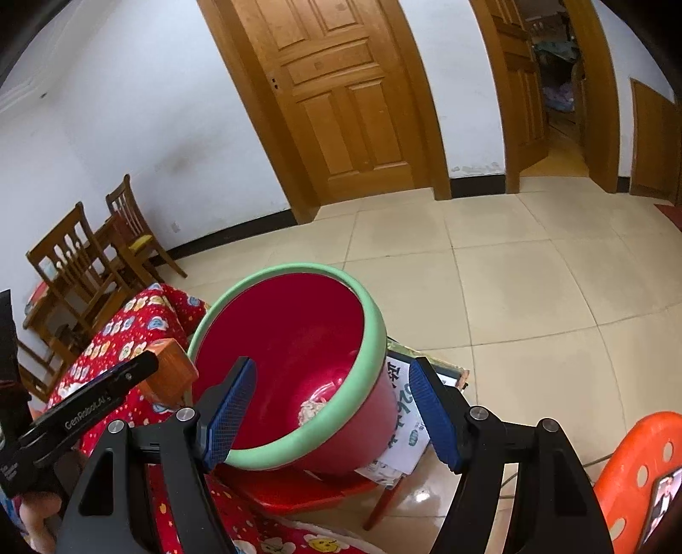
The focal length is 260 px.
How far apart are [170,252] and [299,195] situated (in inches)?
57.50

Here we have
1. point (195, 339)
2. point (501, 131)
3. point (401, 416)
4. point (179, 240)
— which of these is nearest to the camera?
point (195, 339)

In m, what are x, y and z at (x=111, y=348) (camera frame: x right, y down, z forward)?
(-0.374, 0.095, 0.315)

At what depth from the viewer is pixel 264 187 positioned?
5.109 feet

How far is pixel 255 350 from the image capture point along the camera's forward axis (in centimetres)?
37.5

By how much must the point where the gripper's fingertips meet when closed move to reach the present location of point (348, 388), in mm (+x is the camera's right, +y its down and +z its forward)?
(9, 33, 52)

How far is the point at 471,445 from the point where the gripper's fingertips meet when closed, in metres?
0.079

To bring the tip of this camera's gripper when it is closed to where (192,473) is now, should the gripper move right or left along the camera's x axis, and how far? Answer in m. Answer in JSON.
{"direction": "left", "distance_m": 0.037}

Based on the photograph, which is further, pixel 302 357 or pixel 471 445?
pixel 302 357

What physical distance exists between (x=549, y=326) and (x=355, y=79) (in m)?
1.526

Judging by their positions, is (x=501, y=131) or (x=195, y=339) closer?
(x=195, y=339)

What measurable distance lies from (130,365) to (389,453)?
0.367m

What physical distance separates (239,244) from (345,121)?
112.1 cm

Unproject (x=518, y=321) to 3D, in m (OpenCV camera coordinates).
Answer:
(0.596, 0.098, 0.706)

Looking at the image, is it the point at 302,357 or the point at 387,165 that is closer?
the point at 302,357

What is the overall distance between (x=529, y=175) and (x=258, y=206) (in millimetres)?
1878

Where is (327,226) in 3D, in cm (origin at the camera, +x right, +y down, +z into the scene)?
(-4.6, -39.7, 156.0)

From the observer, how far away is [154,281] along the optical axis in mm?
1388

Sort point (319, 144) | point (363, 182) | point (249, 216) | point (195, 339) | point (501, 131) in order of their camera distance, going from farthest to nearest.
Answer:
point (249, 216)
point (363, 182)
point (319, 144)
point (501, 131)
point (195, 339)

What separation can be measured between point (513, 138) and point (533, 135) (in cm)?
61.5

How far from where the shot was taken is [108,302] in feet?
3.278

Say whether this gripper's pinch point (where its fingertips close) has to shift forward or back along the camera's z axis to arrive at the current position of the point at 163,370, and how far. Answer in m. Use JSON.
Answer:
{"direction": "forward", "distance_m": 0.053}

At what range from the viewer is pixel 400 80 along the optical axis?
1.091 m

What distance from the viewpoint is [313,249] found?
4.685 feet

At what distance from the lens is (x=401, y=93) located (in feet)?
3.784

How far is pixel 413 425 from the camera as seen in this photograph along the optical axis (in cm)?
36.5

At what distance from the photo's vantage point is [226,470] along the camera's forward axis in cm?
20.2
